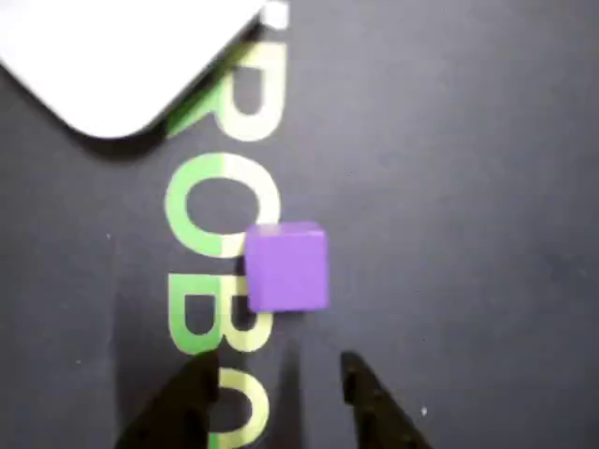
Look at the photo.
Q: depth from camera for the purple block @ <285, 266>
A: 3.4 inches
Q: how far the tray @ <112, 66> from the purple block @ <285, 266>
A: 2.7 inches
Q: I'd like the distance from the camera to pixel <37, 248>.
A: 3.8 inches
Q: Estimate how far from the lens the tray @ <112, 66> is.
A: 3.4 inches
